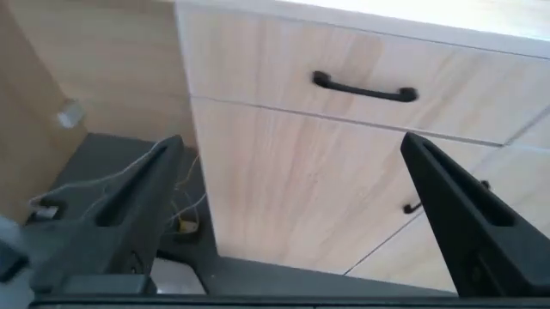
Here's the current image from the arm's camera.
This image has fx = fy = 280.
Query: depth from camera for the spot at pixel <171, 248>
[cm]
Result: Close to 105.6 centimeters.
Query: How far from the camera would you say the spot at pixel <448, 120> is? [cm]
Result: 39.9 centimeters from the camera.
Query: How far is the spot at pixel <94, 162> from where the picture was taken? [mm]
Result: About 1218 millimeters.
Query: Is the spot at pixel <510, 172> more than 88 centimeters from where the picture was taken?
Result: No
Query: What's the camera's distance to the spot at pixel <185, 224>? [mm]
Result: Somewhere near 1110 millimeters.
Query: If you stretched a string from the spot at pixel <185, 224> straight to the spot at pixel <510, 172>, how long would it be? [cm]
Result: That's roughly 101.1 centimeters.
